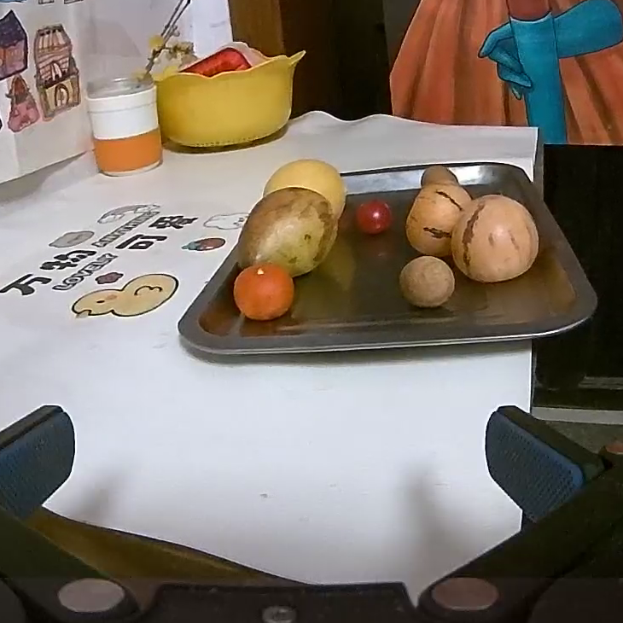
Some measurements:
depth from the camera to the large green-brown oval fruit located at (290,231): 36 cm
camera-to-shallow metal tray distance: 26 cm
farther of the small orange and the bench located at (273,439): the small orange
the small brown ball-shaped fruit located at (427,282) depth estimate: 31 cm
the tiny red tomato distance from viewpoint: 44 cm
